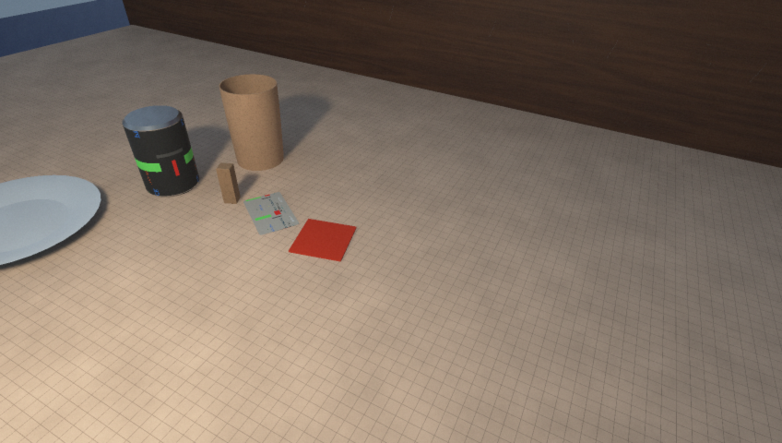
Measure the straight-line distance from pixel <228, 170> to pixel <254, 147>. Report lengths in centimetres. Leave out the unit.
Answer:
9.1
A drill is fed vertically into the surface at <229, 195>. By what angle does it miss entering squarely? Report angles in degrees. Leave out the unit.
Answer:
90
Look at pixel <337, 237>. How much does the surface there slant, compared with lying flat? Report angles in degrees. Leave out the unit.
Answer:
0
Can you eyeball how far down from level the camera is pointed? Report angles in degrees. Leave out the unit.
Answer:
38
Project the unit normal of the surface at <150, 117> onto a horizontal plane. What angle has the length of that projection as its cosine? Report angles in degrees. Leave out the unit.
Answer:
90
